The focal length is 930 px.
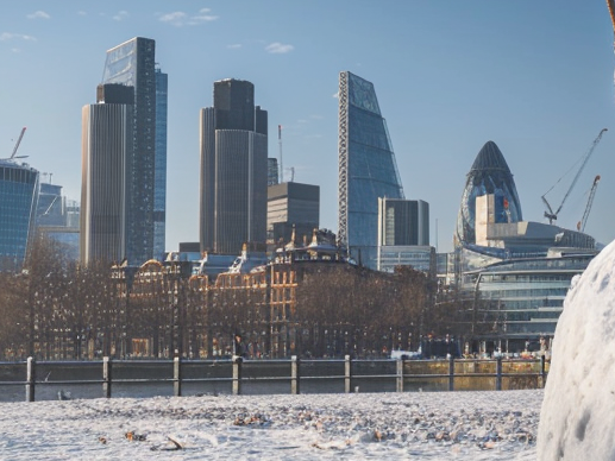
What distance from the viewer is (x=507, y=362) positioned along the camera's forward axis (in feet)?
94.4

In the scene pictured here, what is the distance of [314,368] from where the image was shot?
48214mm

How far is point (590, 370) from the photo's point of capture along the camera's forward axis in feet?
9.21

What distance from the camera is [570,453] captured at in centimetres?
281

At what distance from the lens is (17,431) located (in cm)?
1335

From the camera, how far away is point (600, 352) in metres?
2.79

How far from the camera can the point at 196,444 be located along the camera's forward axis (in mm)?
11241

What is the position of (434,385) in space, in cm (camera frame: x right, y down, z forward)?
(440, 537, 3180)

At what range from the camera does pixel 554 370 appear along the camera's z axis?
306 cm

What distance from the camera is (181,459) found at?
986 cm
